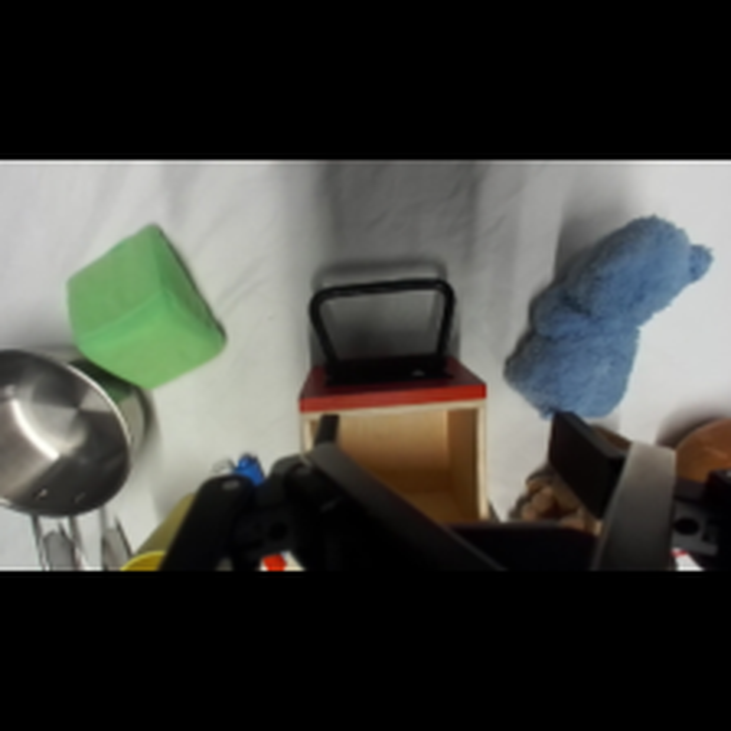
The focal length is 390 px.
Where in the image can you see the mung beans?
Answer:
no mung beans in this image
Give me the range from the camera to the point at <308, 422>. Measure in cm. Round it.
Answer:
about 25 centimeters
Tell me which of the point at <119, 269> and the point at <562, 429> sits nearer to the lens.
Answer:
the point at <562, 429>
